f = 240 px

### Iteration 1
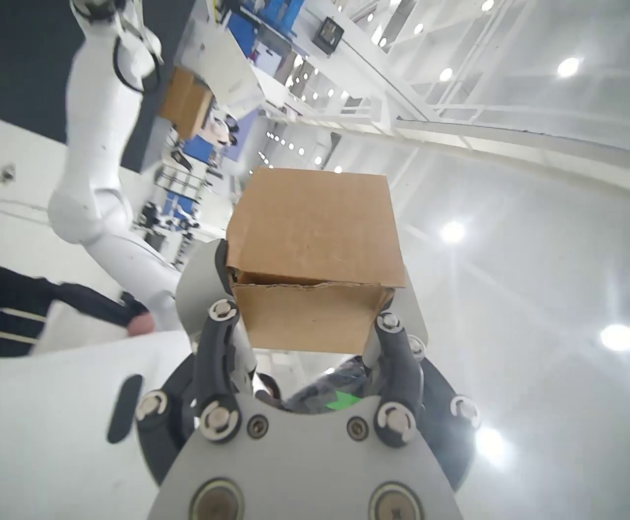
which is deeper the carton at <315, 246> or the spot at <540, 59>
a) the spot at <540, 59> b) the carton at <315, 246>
a


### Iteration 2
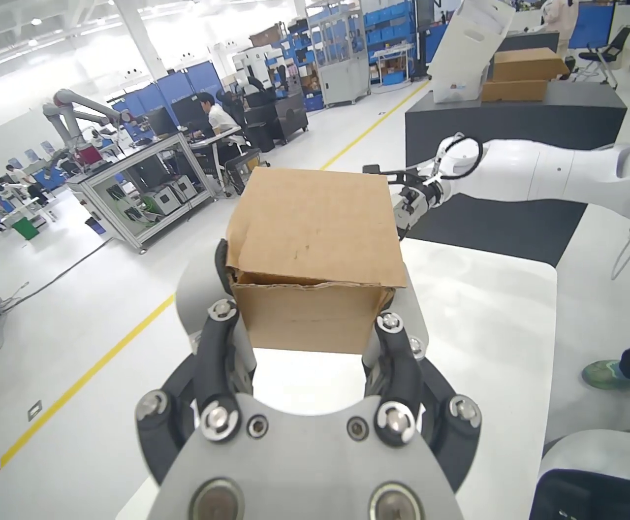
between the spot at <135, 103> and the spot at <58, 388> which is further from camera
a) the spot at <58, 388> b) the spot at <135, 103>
b

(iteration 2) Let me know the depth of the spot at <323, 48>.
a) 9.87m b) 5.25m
b

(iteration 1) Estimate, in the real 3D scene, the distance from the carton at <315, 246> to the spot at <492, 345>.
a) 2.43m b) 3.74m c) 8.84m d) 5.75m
d

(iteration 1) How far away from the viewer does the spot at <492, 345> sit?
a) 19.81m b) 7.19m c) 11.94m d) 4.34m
d

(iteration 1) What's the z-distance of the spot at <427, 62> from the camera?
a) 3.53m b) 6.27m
b

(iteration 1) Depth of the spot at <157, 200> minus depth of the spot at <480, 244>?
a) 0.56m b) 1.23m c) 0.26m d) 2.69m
b

